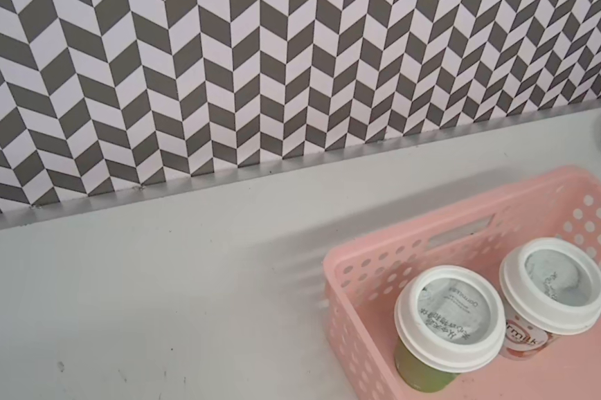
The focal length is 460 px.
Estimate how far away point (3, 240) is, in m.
0.415
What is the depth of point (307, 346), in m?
0.378
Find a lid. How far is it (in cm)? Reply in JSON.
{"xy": [447, 307], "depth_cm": 32.1}
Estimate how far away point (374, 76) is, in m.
0.478
